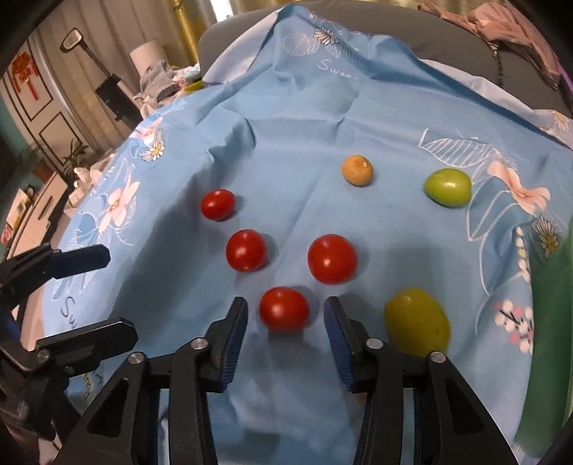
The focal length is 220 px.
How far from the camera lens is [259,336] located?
0.429ft

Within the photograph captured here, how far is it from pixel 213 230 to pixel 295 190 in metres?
0.080

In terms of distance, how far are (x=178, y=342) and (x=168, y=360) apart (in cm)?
7.6

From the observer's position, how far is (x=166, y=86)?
44.9 cm

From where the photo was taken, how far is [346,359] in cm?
7.5

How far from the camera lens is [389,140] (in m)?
0.181

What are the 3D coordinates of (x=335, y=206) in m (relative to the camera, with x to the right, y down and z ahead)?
(0.041, -0.031, 0.174)

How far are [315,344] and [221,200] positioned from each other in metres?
0.131

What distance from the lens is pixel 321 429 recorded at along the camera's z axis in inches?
3.58

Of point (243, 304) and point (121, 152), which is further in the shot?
point (121, 152)

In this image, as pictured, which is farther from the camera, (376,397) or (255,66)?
(255,66)

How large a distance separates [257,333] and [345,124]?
202 mm

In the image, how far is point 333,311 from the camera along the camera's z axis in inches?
4.06

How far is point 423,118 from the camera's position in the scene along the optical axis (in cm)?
21.6

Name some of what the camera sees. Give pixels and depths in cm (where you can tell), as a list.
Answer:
- green mass [552, 322]
- red tomatoes [332, 258]: 12.6 cm
- yellow-green fruit [417, 322]: 9.1 cm
- blue cloth [287, 118]: 20.8 cm

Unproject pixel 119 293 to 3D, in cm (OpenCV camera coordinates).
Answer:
(-12.4, 3.6, 12.8)

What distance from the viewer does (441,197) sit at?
144mm

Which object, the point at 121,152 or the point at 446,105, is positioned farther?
the point at 121,152
